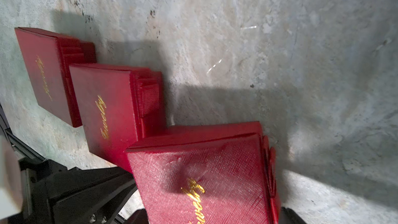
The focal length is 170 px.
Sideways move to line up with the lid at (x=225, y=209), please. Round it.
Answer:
1 cm to the right
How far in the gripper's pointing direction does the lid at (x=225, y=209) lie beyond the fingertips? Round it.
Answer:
around 1 cm
